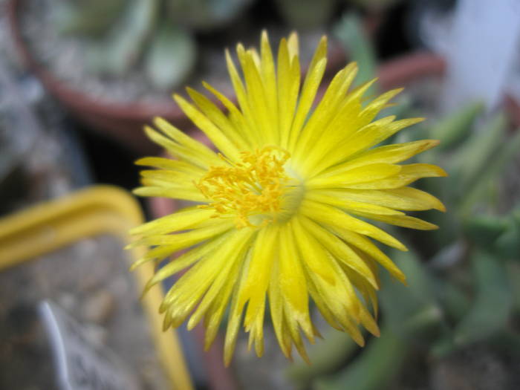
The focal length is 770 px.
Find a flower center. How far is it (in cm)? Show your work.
Position in the image: (248, 186)
Edge pixels: (200, 206), (285, 171)
Size in pixels = √((285 − 200)² + (206 − 171)²) = 92 px
True size ≈ 1.3 cm
Depth = focal length × true size / size in pixels = 770 × 1.3 / 92 = 10.9 cm
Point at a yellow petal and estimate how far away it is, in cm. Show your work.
Position in the image: (346, 222)
Edge pixels: (301, 205), (405, 247)
Size in pixels = √((405 − 301)² + (247 − 205)²) = 112 px
True size ≈ 1.4 cm
Depth = focal length × true size / size in pixels = 770 × 1.4 / 112 = 9.6 cm
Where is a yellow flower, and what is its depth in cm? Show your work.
Position in the image: (281, 202)
Edge pixels: (207, 347), (350, 64)
Size in pixels = √((350 − 207)² + (347 − 64)²) = 317 px
True size ≈ 4.1 cm
Depth = focal length × true size / size in pixels = 770 × 4.1 / 317 = 10.0 cm
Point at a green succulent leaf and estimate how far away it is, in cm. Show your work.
Position in the image: (486, 301)
Edge pixels: (476, 341), (495, 258)
Size in pixels = √((495 − 476)² + (341 − 258)²) = 85 px
True size ≈ 1.3 cm
Depth = focal length × true size / size in pixels = 770 × 1.3 / 85 = 11.8 cm
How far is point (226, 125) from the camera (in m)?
0.11
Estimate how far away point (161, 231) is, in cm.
10.2
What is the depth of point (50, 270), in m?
0.18
